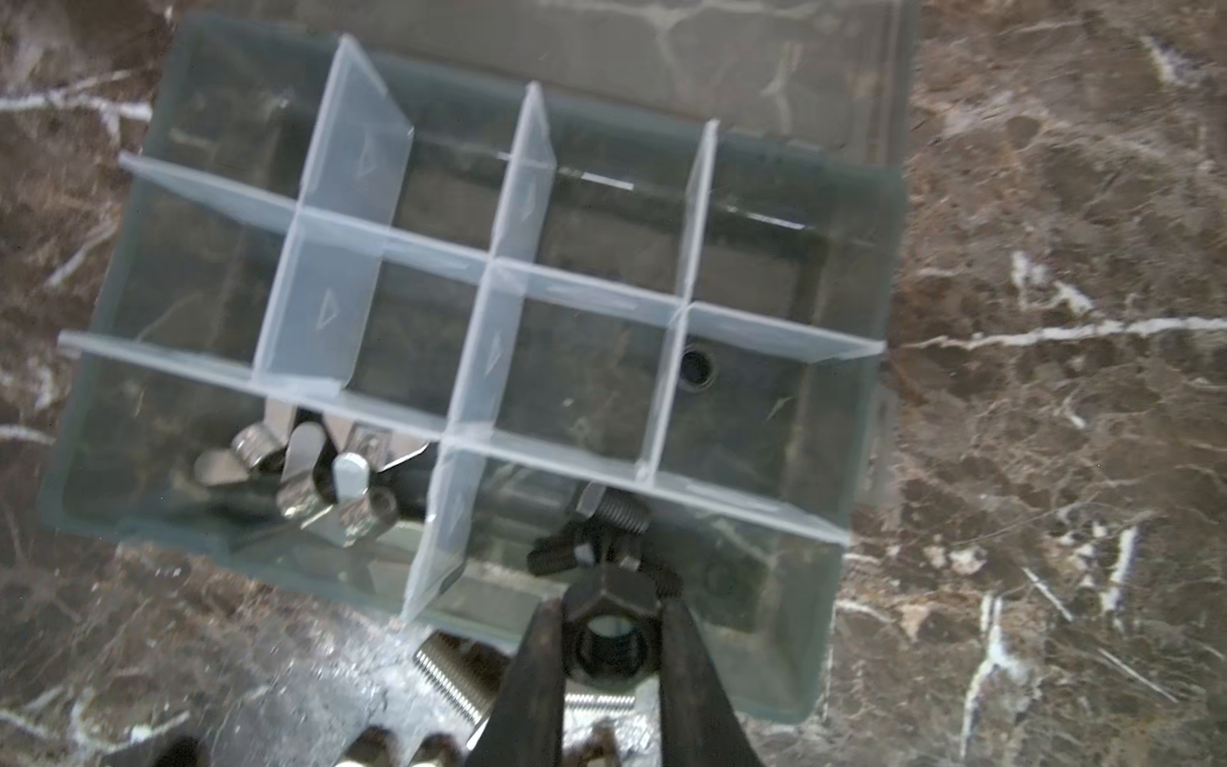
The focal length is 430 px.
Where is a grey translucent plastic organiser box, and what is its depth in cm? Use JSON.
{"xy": [441, 254], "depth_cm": 16.5}
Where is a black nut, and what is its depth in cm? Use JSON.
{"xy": [611, 608], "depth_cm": 9.0}
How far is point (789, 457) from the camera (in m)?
0.205
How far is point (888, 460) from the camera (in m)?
0.207
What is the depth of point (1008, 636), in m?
0.202
